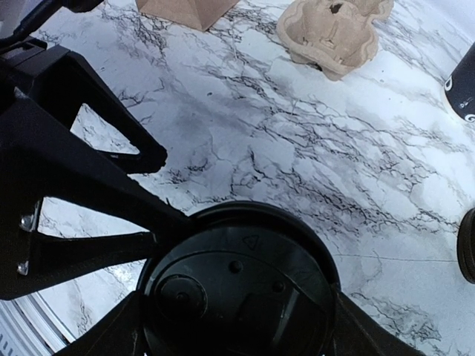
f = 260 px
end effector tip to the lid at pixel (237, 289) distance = 0.6 in
